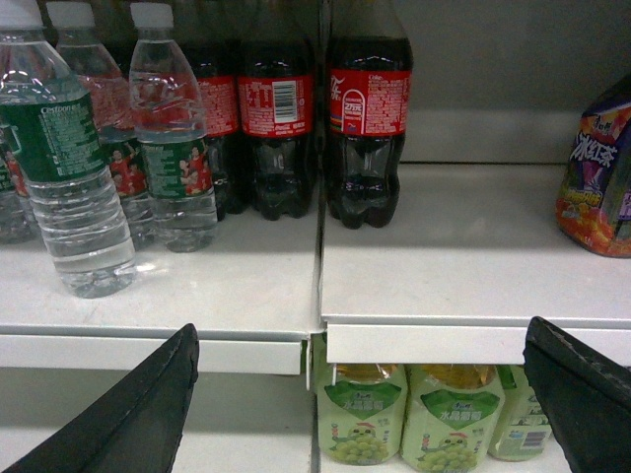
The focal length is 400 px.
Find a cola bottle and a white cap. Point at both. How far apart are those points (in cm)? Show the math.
Cola bottle: at (371, 58), depth ~ 35.5 cm
White cap: at (150, 15), depth ~ 31.3 cm
Offset across the image ~ 18.2 cm
Depth offset = 35.5 - 31.3 = 4.2 cm
Straight-line distance = sqrt(offset across the image**2 + depth offset**2) = sqrt(18.2**2 + 4.2**2) = 18.7 cm
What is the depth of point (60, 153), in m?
0.276
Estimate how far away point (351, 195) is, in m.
0.417
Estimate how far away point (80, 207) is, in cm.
29.9
